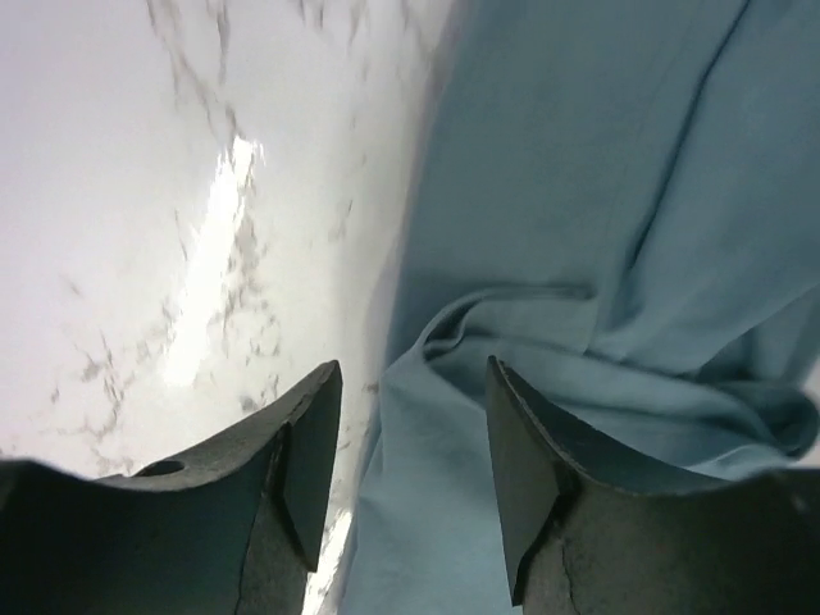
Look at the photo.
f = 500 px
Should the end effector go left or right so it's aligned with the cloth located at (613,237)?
right

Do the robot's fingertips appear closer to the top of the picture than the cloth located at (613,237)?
no

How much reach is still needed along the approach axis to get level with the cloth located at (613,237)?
9.4 cm

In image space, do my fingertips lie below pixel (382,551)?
no

